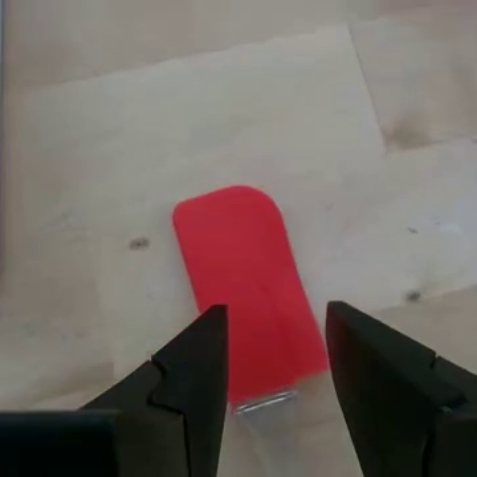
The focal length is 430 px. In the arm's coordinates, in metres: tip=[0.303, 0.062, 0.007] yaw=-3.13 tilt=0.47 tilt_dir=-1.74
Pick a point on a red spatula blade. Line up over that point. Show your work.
Red spatula blade: pixel (248, 288)
Where the gripper would land: (264, 314)
Offset right in the picture: about -0.005 m
Offset up in the picture: about 0.008 m
Picture right, in the arm's axes = (cos(yaw), sin(yaw)) = (cos(-3.13), sin(-3.13)) = (-1.000, -0.012)
Picture up, in the arm's axes = (-sin(yaw), cos(yaw)) = (0.012, -1.000)
Move = offset right * picture right + offset up * picture up = -0.005 * (-1.000, -0.012) + 0.008 * (0.012, -1.000) = (0.005, -0.008) m
New position = tip + move = (0.303, 0.062) + (0.005, -0.008) = (0.308, 0.054) m
Length of the move = sqrt(0.005^2 + (-0.008)^2) = 0.009 m
Lined up already (within 0.02 m)? 0.009 < 0.02, so yes
